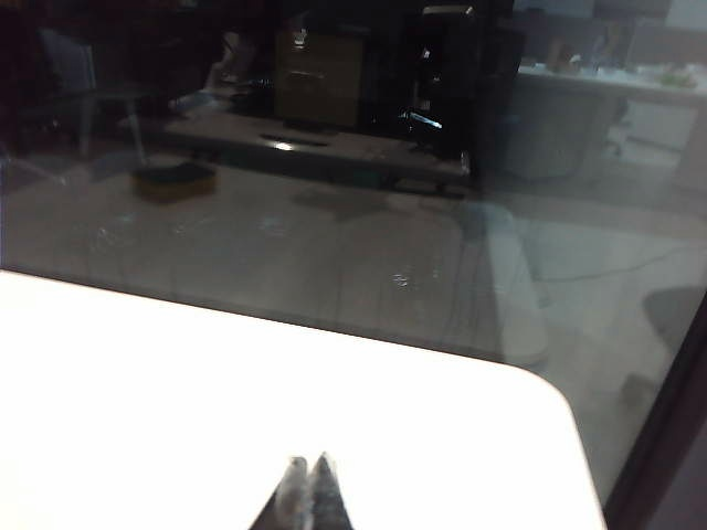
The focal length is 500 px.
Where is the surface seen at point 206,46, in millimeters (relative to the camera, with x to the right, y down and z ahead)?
(-123, -173, 404)

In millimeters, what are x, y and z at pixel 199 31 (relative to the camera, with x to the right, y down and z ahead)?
(-127, -184, 400)

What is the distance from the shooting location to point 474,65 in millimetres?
387

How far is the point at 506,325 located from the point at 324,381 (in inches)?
7.25

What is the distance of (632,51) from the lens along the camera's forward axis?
0.37m

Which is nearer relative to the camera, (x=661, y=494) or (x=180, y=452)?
(x=180, y=452)

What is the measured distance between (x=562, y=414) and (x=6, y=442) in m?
0.41

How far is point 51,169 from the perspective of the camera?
47.4 cm

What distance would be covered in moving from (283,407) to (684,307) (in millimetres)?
364

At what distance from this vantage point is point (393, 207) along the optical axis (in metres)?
0.44

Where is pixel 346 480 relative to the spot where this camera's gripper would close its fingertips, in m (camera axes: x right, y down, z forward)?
(0.000, 0.108, 0.241)

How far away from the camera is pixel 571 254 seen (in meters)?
0.44

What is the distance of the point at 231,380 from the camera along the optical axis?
410 millimetres

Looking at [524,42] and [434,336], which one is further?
[434,336]

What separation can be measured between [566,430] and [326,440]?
0.19m

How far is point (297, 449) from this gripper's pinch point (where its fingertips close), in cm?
27.8

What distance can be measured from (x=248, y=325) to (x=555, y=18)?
36.3cm

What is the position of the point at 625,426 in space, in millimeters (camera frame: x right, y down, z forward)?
(271, 167, 514)

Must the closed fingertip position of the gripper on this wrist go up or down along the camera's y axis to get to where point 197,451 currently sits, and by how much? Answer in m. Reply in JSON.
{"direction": "down", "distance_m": 0.091}

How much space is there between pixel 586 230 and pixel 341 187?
0.21 metres

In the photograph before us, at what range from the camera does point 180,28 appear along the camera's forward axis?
1.314ft

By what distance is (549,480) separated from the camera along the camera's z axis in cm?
35.6

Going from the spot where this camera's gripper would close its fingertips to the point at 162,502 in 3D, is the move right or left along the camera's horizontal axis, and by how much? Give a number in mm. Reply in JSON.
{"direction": "left", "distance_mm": 111}

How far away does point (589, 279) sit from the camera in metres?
0.45
